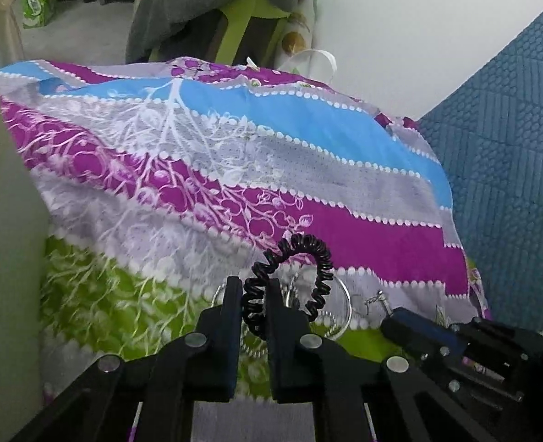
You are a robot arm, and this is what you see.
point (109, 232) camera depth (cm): 15.9
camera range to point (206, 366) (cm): 7.3
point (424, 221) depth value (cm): 27.2
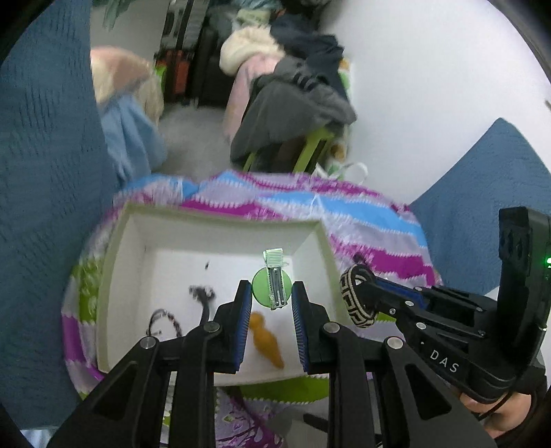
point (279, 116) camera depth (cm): 67.7
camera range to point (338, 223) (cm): 43.3
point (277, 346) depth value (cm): 25.2
